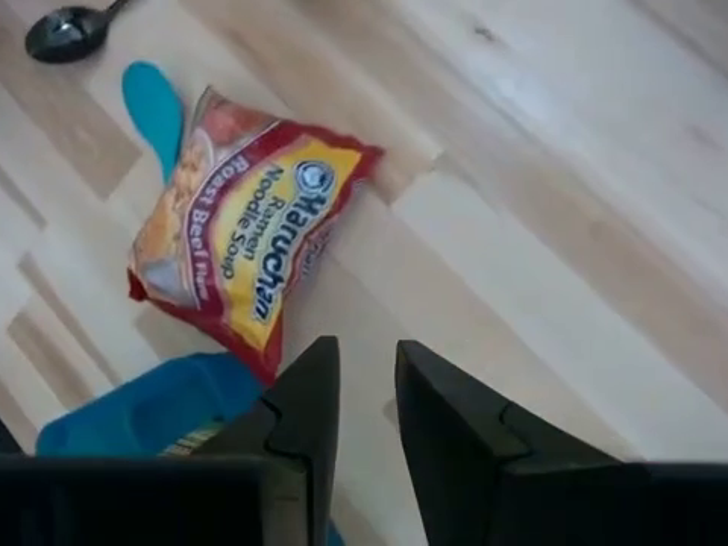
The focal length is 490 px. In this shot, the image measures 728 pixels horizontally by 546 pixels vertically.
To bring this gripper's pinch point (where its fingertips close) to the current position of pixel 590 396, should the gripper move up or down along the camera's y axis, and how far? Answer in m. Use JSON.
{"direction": "down", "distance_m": 0.046}

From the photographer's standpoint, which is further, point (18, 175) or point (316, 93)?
point (18, 175)

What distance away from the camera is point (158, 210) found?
0.27 m

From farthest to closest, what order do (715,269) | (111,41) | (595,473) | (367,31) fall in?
(111,41), (367,31), (715,269), (595,473)

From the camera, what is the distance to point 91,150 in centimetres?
32.7

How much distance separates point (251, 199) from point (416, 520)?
0.21m

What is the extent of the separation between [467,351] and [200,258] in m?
0.16

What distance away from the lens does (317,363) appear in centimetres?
8.9

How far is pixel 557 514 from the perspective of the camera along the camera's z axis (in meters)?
0.05

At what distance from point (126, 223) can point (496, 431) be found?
0.32 m

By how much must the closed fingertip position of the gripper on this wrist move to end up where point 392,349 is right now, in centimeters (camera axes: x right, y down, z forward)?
(1.4, 2.6, 18.0)

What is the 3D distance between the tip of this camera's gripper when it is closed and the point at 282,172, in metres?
0.17

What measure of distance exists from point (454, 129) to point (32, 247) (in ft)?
1.00

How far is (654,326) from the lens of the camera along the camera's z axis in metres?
0.26

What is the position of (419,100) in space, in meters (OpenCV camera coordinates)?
(0.031, -0.097, 0.281)

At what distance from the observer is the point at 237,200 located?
0.839ft

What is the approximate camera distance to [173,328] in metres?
0.32

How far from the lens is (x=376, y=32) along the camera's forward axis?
28.4 cm

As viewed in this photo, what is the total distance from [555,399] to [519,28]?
0.20m

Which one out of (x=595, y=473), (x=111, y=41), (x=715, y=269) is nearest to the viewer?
(x=595, y=473)

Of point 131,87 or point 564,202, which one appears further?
point 131,87

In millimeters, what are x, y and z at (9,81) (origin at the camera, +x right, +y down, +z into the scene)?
(-260, -141, 339)

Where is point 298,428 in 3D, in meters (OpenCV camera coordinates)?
(-0.009, 0.021, 0.065)

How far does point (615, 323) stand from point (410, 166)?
0.14m

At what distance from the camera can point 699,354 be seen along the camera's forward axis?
0.848 feet

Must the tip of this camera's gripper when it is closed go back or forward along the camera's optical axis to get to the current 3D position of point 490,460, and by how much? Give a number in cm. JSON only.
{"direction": "back", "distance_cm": 4.9}
